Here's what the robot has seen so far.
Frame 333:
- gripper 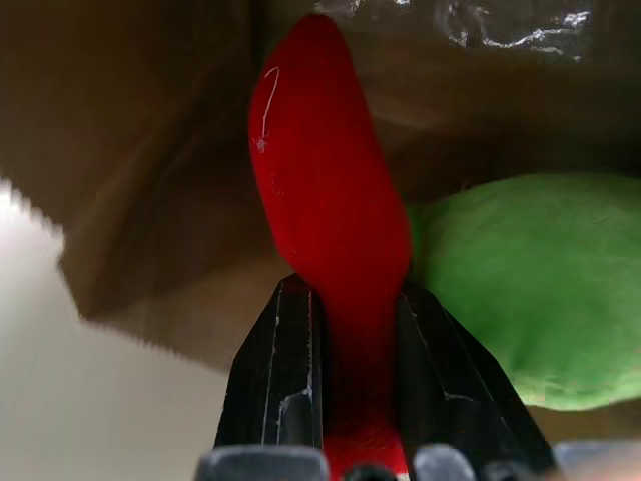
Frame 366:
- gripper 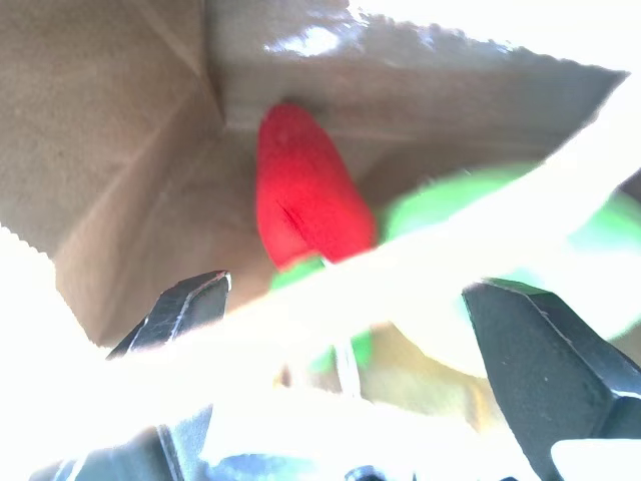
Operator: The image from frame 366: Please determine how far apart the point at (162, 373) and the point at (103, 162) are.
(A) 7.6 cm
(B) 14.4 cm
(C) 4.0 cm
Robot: B
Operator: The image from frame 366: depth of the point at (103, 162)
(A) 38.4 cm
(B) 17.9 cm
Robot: B
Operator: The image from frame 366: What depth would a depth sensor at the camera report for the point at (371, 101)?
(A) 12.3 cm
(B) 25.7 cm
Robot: B
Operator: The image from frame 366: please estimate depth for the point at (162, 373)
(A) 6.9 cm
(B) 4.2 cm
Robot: A
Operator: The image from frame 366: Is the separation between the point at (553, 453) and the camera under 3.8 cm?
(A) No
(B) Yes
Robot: A
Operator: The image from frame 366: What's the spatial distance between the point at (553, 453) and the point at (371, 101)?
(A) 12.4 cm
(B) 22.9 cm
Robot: B
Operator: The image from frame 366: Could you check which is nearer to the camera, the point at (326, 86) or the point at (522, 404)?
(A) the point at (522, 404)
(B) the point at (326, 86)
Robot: A
